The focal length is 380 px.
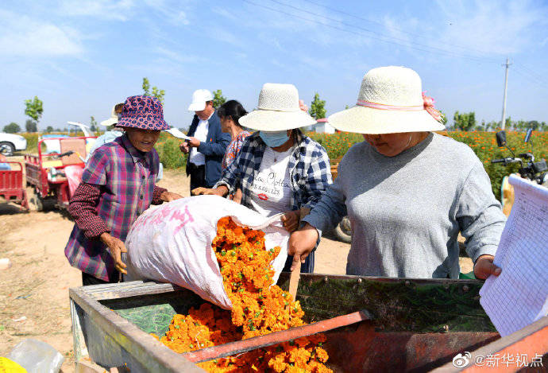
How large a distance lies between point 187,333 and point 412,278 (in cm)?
113

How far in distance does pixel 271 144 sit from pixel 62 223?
6.76m

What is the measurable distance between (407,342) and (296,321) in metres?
0.52

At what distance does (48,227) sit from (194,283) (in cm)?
688

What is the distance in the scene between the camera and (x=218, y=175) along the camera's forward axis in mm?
4730

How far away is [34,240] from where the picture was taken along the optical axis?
21.3ft

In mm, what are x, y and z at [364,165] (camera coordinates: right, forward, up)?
(436, 1817, 100)

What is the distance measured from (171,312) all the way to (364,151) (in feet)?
4.36

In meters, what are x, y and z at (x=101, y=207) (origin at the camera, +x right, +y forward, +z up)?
(-1.02, 2.22, -0.12)

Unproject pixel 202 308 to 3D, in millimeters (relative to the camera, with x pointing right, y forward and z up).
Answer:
(-394, 2064, -667)

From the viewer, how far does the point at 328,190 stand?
2.05 meters

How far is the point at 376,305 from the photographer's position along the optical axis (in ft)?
5.85

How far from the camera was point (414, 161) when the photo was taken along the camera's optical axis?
167 centimetres

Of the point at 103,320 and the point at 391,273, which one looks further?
the point at 391,273

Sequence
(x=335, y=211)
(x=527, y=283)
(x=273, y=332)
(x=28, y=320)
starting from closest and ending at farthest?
1. (x=527, y=283)
2. (x=273, y=332)
3. (x=335, y=211)
4. (x=28, y=320)

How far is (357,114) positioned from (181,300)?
4.46ft

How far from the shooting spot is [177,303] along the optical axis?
6.77 ft

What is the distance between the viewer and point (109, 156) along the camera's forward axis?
2.15 metres

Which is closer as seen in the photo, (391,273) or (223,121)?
(391,273)

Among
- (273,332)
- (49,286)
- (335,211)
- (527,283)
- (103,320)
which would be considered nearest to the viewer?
(527,283)

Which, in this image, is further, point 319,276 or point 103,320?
point 319,276

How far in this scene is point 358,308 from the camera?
1838 mm

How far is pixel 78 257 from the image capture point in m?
2.23
